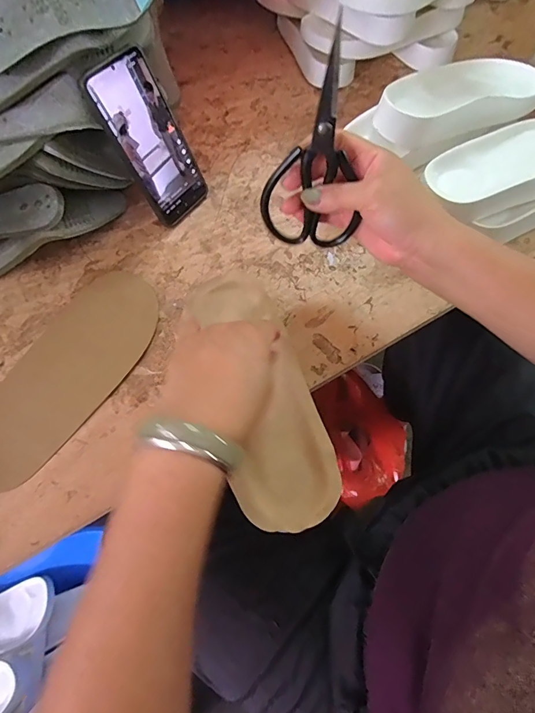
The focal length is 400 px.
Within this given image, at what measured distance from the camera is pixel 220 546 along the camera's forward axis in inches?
17.20

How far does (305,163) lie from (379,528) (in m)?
0.36

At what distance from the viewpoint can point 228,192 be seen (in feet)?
1.69

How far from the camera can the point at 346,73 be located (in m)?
0.60

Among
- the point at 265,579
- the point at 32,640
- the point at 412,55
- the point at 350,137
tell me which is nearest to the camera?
the point at 350,137

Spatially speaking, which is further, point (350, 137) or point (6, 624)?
point (6, 624)

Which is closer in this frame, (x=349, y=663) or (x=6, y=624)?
(x=349, y=663)

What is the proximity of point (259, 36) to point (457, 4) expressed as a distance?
0.30 metres

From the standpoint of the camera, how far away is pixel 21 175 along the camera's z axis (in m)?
0.42

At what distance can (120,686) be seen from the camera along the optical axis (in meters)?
0.19

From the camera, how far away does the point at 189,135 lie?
0.57 meters

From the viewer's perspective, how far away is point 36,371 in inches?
16.08

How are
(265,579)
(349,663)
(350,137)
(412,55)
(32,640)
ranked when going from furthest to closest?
(32,640), (412,55), (265,579), (349,663), (350,137)

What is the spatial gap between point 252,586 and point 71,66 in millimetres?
556

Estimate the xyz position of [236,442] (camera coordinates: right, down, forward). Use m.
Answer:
(-0.019, 0.053, 0.246)

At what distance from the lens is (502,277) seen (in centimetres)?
32.8

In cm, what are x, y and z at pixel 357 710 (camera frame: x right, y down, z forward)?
(8.0, 31.7, 35.9)

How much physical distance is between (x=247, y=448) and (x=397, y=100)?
1.276ft

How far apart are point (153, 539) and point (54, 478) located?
20.0 centimetres

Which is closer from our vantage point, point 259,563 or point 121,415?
point 121,415

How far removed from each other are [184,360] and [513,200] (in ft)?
1.33

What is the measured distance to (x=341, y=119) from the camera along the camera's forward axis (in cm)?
57.8

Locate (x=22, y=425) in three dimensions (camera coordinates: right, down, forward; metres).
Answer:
(-0.234, 0.066, 0.384)
